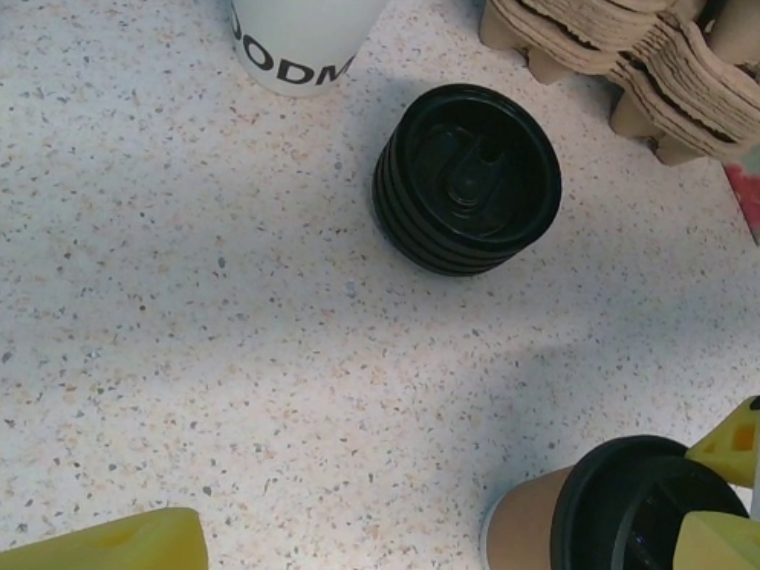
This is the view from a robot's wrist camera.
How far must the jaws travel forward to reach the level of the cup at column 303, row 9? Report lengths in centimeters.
It's 22.5 centimeters.
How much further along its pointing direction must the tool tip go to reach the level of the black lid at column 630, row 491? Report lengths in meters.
0.093 meters forward.
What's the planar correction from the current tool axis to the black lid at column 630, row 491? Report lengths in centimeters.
Move the gripper 6.8 centimeters right and 7.6 centimeters down.
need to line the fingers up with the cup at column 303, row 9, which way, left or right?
left
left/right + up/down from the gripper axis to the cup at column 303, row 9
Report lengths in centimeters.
The sideways and vertical offset from the gripper's axis to the cup at column 303, row 9 is 6.1 centimeters left and 7.7 centimeters up.
